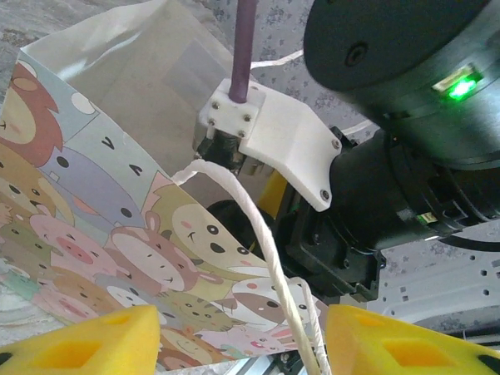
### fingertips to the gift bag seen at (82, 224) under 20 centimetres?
yep

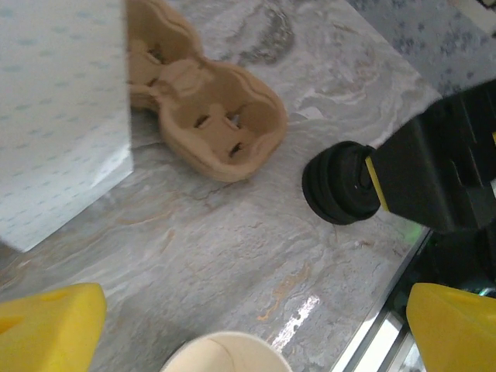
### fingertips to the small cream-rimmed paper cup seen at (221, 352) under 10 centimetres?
nope

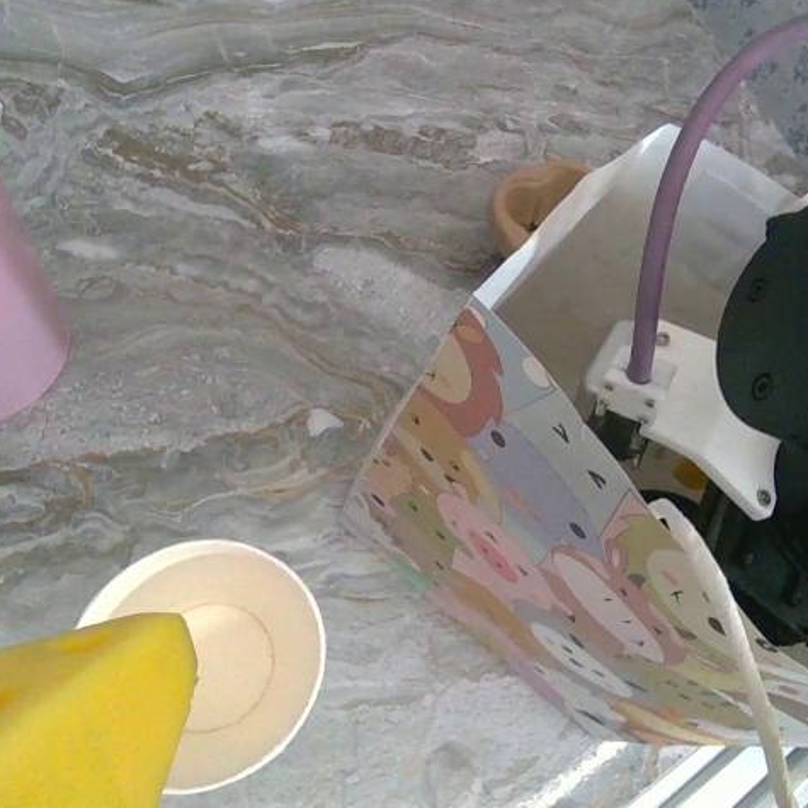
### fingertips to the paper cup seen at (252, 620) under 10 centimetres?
nope

